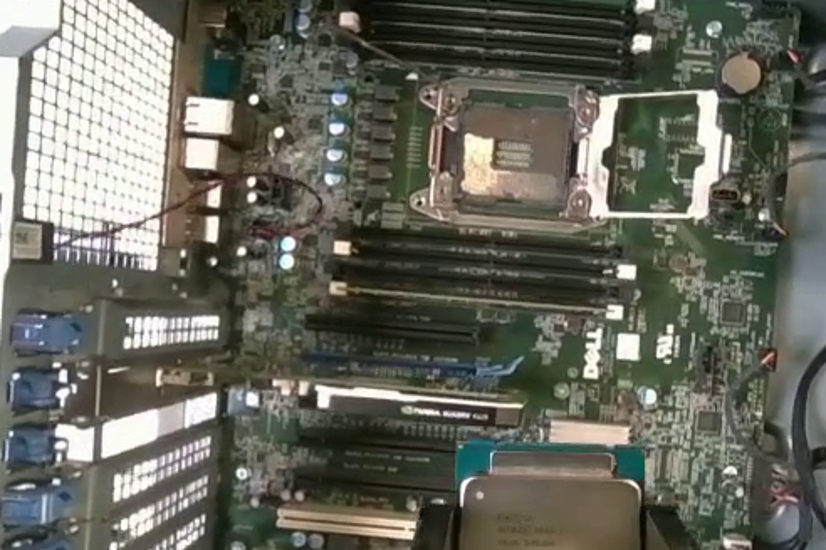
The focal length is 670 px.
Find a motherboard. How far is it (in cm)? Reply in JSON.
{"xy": [502, 233], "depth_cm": 34.7}
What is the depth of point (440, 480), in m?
0.350
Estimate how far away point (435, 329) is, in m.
0.343
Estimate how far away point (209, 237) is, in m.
0.333
